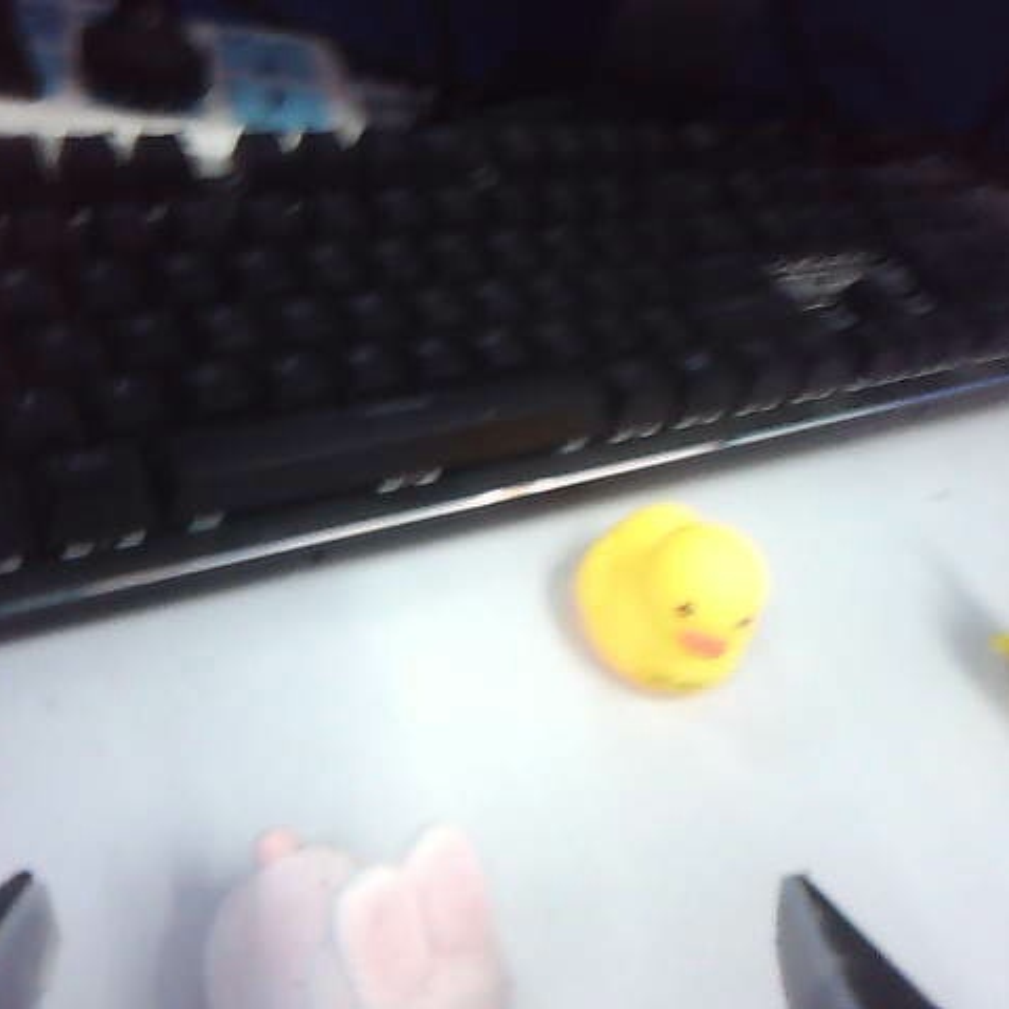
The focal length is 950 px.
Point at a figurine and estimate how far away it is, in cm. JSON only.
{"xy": [673, 583], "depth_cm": 21.8}
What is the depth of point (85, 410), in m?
0.206
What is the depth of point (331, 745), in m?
0.205
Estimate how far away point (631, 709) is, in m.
0.233
